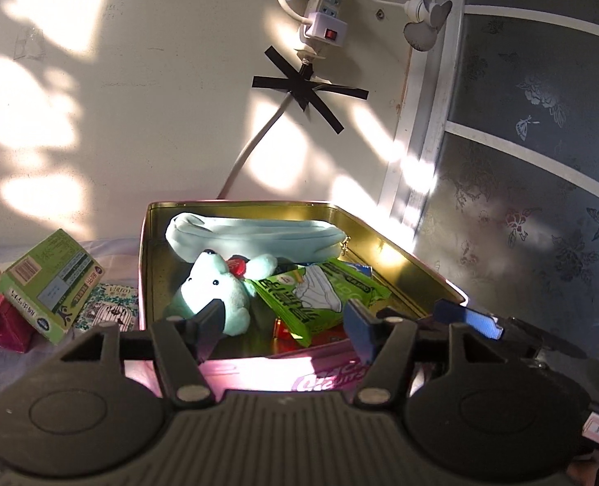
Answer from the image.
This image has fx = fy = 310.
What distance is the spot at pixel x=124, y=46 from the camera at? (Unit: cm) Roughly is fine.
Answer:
Approximately 30 cm.
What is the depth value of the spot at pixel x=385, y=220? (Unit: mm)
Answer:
It's 669 mm away.
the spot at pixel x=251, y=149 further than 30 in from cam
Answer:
no
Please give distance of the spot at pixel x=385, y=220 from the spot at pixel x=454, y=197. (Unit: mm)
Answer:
About 167 mm, straight-line.
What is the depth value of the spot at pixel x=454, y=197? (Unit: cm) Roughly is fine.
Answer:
Approximately 57 cm.
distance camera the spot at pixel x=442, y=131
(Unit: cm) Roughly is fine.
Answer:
Around 56 cm.
